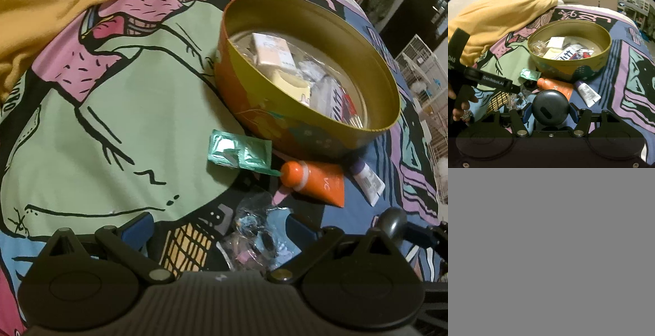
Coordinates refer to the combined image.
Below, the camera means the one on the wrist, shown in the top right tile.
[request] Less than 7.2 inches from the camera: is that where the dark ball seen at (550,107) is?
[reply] Yes
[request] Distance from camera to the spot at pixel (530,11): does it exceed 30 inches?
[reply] No
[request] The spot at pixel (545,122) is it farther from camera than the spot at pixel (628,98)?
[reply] No
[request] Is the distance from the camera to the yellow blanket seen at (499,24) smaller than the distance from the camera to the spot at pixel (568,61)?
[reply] No
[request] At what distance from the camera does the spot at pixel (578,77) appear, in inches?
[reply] 9.7 inches
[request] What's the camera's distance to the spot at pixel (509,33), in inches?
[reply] 19.2 inches
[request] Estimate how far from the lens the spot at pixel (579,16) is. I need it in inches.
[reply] 20.4 inches
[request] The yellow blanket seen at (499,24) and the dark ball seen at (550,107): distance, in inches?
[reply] 21.7 inches
